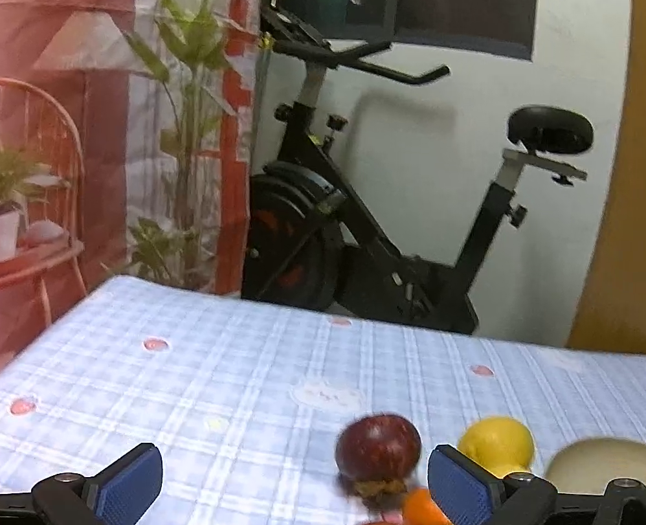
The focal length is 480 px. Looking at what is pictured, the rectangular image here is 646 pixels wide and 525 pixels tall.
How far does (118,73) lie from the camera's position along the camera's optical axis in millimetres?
848

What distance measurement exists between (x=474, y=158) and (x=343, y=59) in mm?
540

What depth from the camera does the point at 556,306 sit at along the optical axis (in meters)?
1.282

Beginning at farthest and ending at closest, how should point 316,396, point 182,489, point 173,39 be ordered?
1. point 173,39
2. point 316,396
3. point 182,489

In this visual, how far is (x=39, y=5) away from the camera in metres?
0.650

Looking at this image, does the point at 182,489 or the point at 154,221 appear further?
the point at 154,221

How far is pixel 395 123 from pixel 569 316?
771 mm

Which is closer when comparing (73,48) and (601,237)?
(601,237)

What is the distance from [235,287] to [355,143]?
0.598 meters

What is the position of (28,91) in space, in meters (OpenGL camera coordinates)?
(-0.506, 0.321, -0.695)

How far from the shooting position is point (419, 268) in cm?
120.3

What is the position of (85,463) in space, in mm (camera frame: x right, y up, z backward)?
(-173, -143, -297)

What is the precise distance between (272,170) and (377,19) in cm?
70.1

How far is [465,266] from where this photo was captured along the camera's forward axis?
111.9 cm

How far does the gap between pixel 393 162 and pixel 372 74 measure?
11.13 inches

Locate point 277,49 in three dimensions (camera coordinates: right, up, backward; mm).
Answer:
(-99, 505, -1052)

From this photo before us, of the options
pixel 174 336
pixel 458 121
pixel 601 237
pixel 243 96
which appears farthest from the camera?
pixel 458 121

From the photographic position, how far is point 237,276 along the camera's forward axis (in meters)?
1.335

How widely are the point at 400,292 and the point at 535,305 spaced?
447 mm

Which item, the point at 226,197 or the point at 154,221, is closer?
the point at 154,221

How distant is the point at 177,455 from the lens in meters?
0.324

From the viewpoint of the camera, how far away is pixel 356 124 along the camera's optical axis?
149.9cm

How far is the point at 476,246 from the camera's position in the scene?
109.1cm
